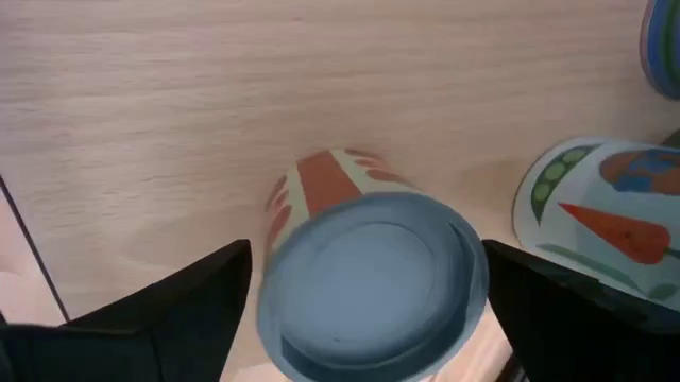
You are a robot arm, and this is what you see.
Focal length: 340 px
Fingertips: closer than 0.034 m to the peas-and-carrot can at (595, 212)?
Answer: No
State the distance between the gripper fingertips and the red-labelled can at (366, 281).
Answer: ~0.5 in
